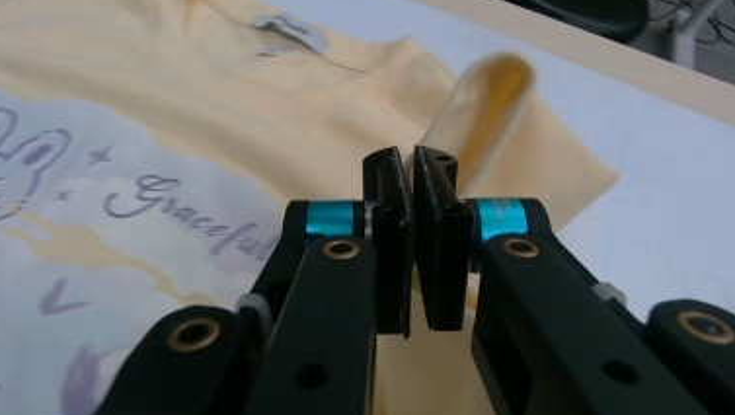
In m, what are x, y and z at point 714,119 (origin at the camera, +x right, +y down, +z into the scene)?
(0.230, -0.058, 0.276)

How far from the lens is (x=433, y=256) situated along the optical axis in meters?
0.089

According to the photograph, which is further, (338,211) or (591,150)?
(591,150)

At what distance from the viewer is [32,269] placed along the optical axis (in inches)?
6.84

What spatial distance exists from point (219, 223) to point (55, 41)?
0.546 ft

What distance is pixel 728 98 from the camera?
0.306m

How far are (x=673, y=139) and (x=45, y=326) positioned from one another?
0.341 m

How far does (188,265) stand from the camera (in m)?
0.183

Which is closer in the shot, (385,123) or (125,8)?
(385,123)

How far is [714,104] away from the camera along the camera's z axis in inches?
11.55

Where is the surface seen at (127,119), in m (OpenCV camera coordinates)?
(-0.126, -0.046, 0.222)

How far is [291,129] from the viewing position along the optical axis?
8.67 inches

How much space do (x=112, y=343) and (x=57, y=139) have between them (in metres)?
0.119

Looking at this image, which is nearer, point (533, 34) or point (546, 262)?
point (546, 262)

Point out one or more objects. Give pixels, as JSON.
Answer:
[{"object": "sleeve", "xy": [496, 100]}]

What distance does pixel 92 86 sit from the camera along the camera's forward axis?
0.227m

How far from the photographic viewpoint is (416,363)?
0.559 feet

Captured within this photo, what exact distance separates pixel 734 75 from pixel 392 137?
1792mm
